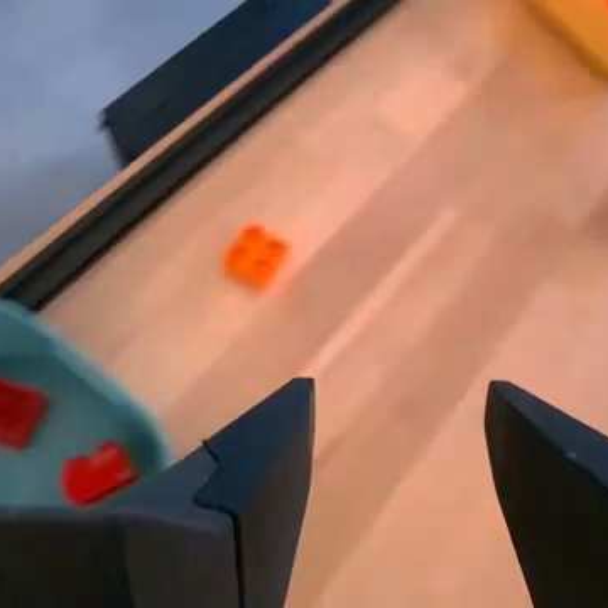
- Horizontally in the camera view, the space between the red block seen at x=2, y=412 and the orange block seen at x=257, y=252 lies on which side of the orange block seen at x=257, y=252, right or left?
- Left.
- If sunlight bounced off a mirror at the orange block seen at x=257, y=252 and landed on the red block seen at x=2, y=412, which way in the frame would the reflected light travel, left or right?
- Left.
